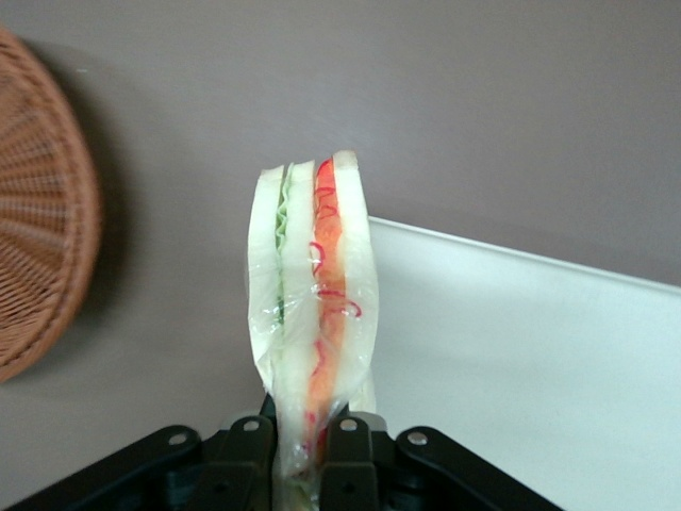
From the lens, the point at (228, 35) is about 317 mm away.
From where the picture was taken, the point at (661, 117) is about 314 mm away.
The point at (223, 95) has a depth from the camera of 323 mm.
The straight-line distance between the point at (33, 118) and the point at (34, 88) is 58 mm.
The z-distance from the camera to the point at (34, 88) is 267 mm.
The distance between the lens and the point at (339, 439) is 111 mm.
